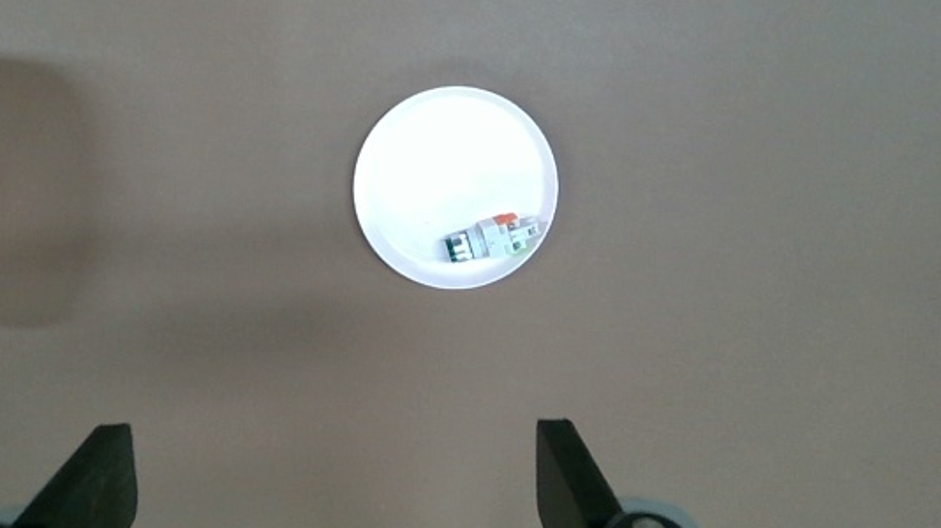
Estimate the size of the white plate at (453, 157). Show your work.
Physical size: about 18.5 cm
Opposite edges: (355, 187), (557, 187)
Size in the image = 557 - 355 = 202 px
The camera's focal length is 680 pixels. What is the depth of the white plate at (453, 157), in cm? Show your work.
Distance = focal length * physical size / size in the image = 680 * 18.5 / 202 = 62.3 cm
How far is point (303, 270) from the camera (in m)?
0.646
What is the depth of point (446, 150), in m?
0.625
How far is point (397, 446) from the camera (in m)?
0.661
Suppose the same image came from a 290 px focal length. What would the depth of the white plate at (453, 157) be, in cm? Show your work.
Distance = focal length * physical size / size in the image = 290 * 18.5 / 202 = 26.6 cm
